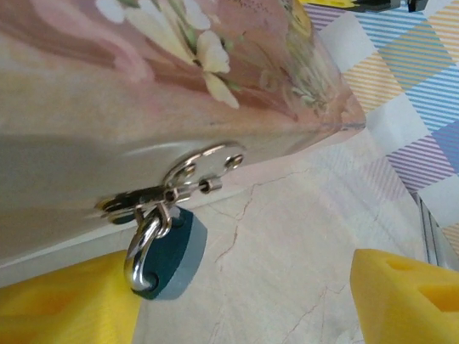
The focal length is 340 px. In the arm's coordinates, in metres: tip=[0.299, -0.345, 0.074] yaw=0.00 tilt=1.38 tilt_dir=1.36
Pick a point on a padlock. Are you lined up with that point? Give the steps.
Padlock: pixel (179, 252)
Where the gripper would land if lowered straight down: (133, 318)
Error right in the image ≈ -0.022 m, after correcting for the viewing angle (in raw pixels, the point is right of the landing spot)
Error up in the image ≈ -0.004 m
Image right, in the arm's axes = (cos(yaw), sin(yaw)) = (cos(0.00), sin(0.00)) = (1.000, 0.000)
Image up, in the arm's axes = (-sin(yaw), cos(yaw)) = (0.000, 1.000)
Move = error right * image right + error up * image up = -0.022 * (1.000, 0.000) + (-0.004) * (0.000, 1.000) = (-0.022, -0.004) m
Target = tip + move = (0.299, -0.345) + (-0.022, -0.004) = (0.277, -0.349) m
Distance to move = sqrt((-0.022)^2 + (-0.004)^2) = 0.022 m
Lined up (within 0.02 m)? 0.022 >= 0.02, so no
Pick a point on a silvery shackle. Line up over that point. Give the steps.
Silvery shackle: pixel (140, 255)
Where the gripper would land if lowered straight down: (133, 318)
Error right in the image ≈ -0.029 m, after correcting for the viewing angle (in raw pixels, the point is right of the landing spot)
Error up in the image ≈ -0.006 m, after correcting for the viewing angle (in raw pixels, the point is above the landing spot)
Image right, in the arm's axes = (cos(yaw), sin(yaw)) = (cos(0.00), sin(0.00)) = (1.000, 0.000)
Image up, in the arm's axes = (-sin(yaw), cos(yaw)) = (0.000, 1.000)
Move = error right * image right + error up * image up = -0.029 * (1.000, 0.000) + (-0.006) * (0.000, 1.000) = (-0.029, -0.006) m
Target = tip + move = (0.299, -0.345) + (-0.029, -0.006) = (0.270, -0.351) m
Distance to move = sqrt((-0.029)^2 + (-0.006)^2) = 0.030 m
Already lined up (within 0.02 m)? 0.030 >= 0.02, so no
